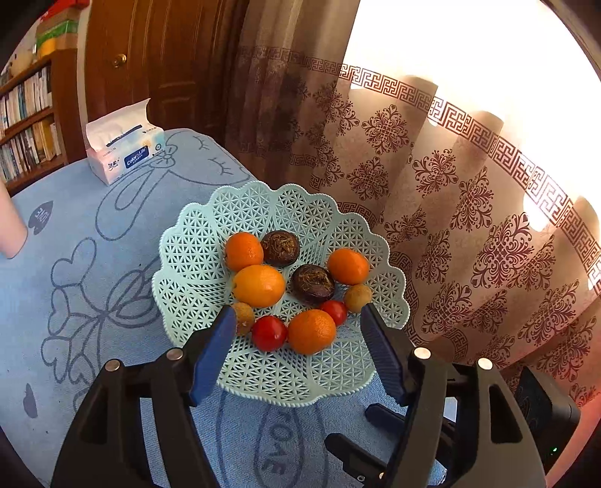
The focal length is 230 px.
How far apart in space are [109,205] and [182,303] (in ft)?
0.678

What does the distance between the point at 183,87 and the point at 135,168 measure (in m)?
0.899

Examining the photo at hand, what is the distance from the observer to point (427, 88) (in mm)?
385

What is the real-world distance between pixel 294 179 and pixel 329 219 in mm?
729

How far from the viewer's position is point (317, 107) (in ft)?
2.364

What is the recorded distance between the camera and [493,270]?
26.0 centimetres

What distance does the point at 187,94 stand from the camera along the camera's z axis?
86.5 centimetres

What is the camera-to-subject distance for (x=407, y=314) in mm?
170

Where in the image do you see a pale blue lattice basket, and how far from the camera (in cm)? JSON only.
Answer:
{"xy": [188, 233], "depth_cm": 18.9}

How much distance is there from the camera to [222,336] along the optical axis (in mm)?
91

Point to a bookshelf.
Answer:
(26, 124)

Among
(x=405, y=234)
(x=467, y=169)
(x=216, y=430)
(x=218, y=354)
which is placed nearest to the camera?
(x=218, y=354)

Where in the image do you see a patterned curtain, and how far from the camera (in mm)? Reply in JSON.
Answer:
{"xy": [451, 188], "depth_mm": 419}

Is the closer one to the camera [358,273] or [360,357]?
[360,357]

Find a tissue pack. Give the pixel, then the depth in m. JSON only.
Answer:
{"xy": [124, 150], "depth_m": 0.254}

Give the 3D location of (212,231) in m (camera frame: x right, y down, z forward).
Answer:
(-0.084, -0.015, 0.214)

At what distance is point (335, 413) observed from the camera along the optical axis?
151 millimetres

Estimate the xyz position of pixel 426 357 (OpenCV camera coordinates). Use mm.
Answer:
(47, 40, 68)

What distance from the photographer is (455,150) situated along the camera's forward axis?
14.24 inches

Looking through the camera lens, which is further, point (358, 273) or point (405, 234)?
point (405, 234)

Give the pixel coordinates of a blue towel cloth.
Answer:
[75,300]

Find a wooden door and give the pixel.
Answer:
(158,56)

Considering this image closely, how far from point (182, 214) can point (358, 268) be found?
6.59 inches
